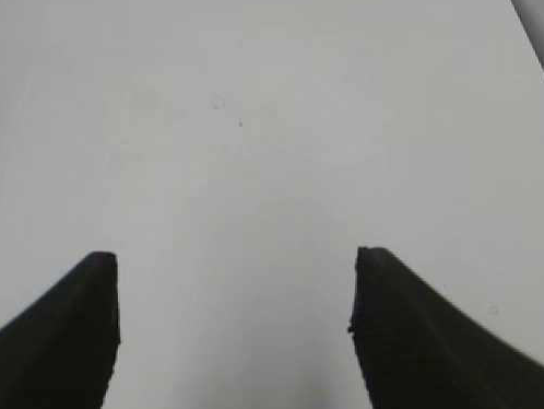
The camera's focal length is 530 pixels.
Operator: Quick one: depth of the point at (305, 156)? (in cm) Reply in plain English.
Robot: The depth at the point at (305, 156) is 44.9 centimetres.
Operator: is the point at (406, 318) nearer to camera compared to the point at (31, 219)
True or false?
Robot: true
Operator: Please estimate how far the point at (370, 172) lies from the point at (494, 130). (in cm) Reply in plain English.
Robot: As the crow flies, the point at (370, 172) to the point at (494, 130) is 12.9 centimetres.
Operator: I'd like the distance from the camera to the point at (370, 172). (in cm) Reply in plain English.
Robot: The z-distance from the camera to the point at (370, 172) is 44.6 centimetres.
